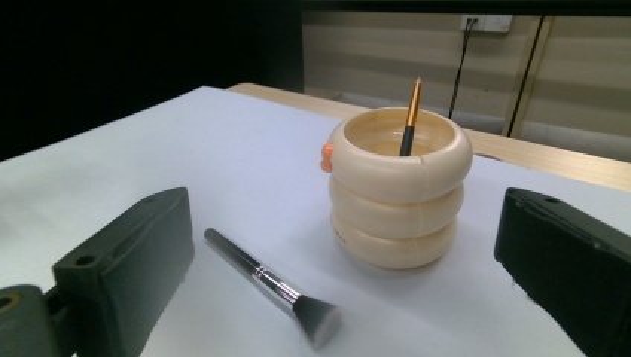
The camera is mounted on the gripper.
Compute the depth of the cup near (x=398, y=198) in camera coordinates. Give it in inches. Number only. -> 8.1
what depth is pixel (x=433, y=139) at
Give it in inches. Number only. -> 9.6
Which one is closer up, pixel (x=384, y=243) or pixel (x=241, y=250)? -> pixel (x=384, y=243)
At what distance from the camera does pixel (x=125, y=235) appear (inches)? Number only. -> 2.6
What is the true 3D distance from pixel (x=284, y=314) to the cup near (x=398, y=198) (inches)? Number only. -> 4.5
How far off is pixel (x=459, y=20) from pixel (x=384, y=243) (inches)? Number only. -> 52.5
